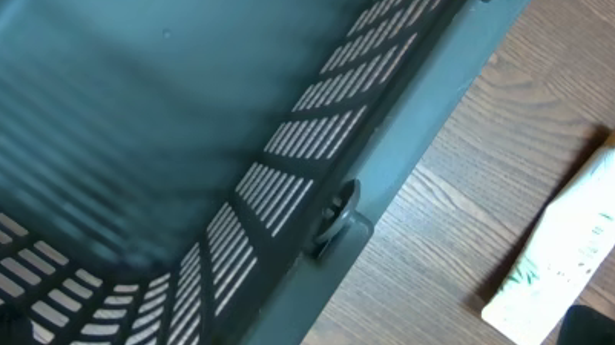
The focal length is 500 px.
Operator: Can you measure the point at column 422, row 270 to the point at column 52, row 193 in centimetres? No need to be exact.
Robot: That's roughly 32 cm.
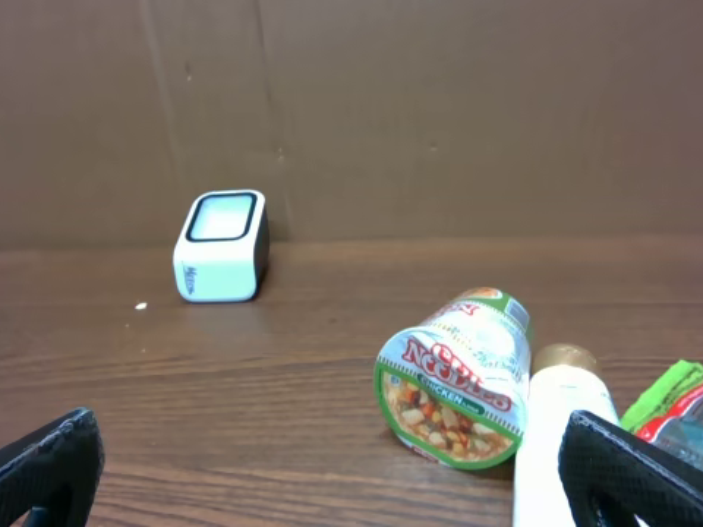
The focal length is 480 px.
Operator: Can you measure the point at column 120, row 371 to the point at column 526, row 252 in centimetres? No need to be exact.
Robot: That's roughly 45 cm.
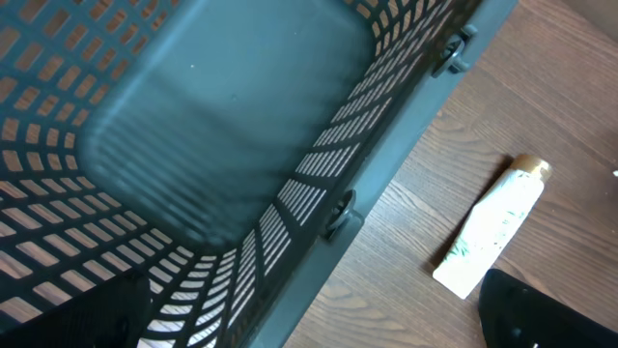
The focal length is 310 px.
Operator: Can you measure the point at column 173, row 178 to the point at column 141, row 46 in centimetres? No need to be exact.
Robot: That's roughly 17 cm.
